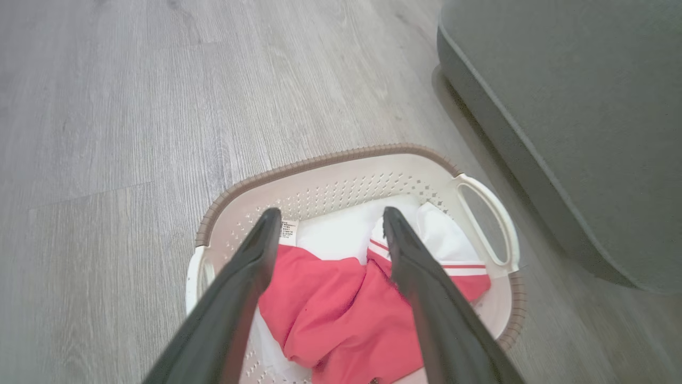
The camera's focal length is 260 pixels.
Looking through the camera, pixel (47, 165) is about 0.400 m away.
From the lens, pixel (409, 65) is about 0.611 m away.
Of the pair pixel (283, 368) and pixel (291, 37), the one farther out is pixel (291, 37).
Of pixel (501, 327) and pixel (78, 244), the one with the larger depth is pixel (78, 244).
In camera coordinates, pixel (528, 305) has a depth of 0.405 m.
